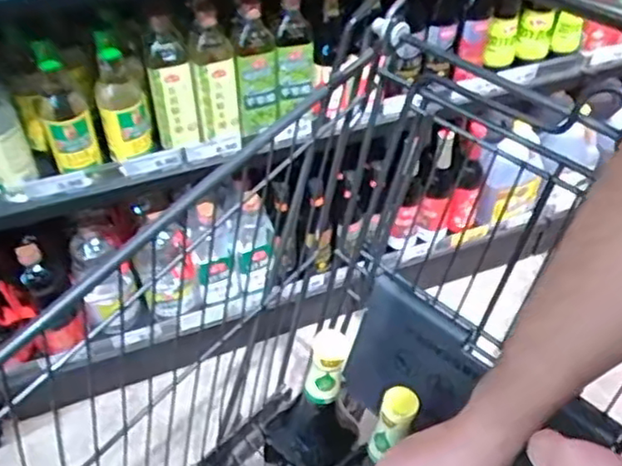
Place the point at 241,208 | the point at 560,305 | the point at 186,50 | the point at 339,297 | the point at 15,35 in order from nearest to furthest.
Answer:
the point at 560,305 < the point at 15,35 < the point at 186,50 < the point at 241,208 < the point at 339,297

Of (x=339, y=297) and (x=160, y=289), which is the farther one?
(x=339, y=297)

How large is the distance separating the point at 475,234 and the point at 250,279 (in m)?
0.509

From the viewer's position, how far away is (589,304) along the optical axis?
1.234 feet

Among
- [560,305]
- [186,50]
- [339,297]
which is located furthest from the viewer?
[339,297]

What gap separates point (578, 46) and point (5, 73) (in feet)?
3.209

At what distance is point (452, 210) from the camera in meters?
1.345

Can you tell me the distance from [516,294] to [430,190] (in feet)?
1.375

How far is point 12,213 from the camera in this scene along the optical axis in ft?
3.150

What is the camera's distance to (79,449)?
1.242 metres

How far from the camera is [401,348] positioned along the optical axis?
0.662 metres

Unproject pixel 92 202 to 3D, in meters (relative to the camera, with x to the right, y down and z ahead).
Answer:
(-0.335, -0.047, 0.997)

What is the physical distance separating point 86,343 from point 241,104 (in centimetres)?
51.8

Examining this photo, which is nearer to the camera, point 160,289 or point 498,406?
point 498,406

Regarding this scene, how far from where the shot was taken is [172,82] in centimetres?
94.5

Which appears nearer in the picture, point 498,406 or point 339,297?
point 498,406

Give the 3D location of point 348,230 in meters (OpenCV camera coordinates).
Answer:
(0.073, -0.004, 1.254)

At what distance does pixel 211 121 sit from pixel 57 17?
0.270 m

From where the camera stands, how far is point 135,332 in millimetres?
1191

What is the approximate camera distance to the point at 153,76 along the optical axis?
0.921 m

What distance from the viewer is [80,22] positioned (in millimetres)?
842

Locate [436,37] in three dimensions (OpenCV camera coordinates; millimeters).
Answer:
(208, -321, 1070)

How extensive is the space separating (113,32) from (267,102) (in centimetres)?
24.8
